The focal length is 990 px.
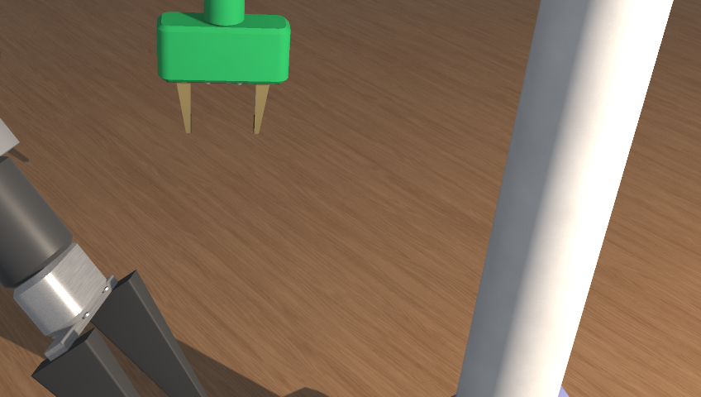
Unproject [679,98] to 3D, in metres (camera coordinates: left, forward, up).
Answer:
(-0.621, 1.878, 0.188)

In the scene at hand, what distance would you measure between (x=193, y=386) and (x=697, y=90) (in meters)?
1.558

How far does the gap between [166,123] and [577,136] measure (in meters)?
1.108

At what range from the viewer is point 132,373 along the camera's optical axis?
1106mm

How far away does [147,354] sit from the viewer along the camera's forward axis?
59.4 cm

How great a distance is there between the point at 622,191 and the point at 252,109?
0.635 meters

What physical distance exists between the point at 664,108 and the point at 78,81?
1.068 meters

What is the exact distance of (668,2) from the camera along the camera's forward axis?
61.8cm

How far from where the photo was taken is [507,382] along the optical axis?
77.2 cm

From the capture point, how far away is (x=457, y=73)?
75.75 inches

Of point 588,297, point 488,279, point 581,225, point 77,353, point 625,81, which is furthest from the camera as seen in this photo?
point 588,297

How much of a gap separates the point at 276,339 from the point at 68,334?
0.663 metres

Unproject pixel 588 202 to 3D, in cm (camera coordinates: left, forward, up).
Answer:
(-16.2, 67.9, -0.3)

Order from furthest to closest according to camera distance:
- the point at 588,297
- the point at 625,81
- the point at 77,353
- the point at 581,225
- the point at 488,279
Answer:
the point at 588,297 → the point at 488,279 → the point at 581,225 → the point at 625,81 → the point at 77,353

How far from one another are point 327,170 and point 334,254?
23.8 centimetres

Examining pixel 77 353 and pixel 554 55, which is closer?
pixel 77 353

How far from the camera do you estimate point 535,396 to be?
30.63 inches

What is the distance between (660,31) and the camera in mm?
630

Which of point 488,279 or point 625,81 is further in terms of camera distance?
point 488,279

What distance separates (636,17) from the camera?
0.606m

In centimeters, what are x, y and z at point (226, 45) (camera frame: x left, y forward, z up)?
(13.0, 104.2, 16.1)

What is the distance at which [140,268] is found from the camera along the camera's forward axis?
1.285 metres
